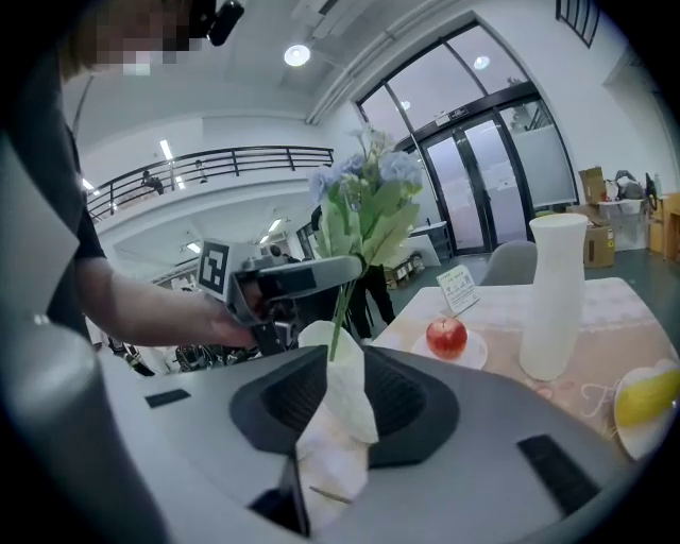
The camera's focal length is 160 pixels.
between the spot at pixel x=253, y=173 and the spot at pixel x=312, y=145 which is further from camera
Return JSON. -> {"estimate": "spot at pixel x=312, y=145"}
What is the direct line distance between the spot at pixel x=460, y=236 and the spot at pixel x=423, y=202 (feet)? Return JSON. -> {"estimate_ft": 3.5}
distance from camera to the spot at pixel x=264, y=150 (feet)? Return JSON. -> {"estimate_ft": 9.9}
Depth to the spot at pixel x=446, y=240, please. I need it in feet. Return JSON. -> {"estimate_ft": 9.6}
